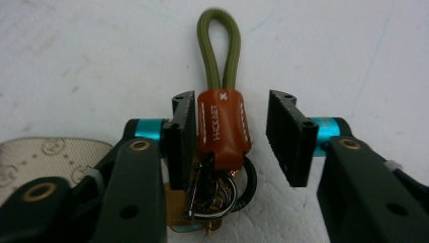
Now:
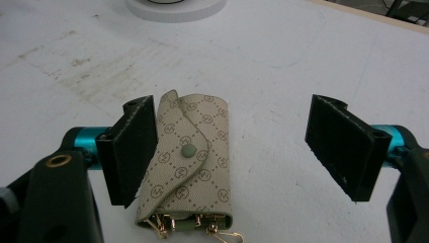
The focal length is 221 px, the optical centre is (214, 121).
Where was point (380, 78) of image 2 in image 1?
[412, 47]
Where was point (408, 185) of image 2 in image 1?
on the gripper
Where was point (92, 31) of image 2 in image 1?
out of view
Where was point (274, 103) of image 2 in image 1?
hidden
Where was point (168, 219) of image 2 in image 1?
out of view
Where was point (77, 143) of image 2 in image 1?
on the gripper
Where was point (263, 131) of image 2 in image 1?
hidden
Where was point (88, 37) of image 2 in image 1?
out of view
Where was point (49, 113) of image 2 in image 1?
out of view
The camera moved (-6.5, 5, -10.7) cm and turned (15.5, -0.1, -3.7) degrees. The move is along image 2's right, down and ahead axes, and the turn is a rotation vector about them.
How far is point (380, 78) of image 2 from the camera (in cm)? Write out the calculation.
Match in image 1: (412, 47)
Lens distortion: small
Without the rotation = (412, 47) rotated by (-15.5, 0.1, 3.7) degrees = (406, 121)
Disparity in y = 121 - 78 = 43 px
Pixels from centre = 121 - 121 = 0 px
Depth = (focal length * move down - pixels from centre * move ahead) / disparity = (221 * 5 - 0 * (-10.7)) / 43 = (1105 - 0) / 43 = 1105 / 43 = 25.7 cm
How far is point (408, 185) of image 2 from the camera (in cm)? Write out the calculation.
Match in image 1: it moves with the camera, so can't triangulate
Depth by eye: about 6.5 cm
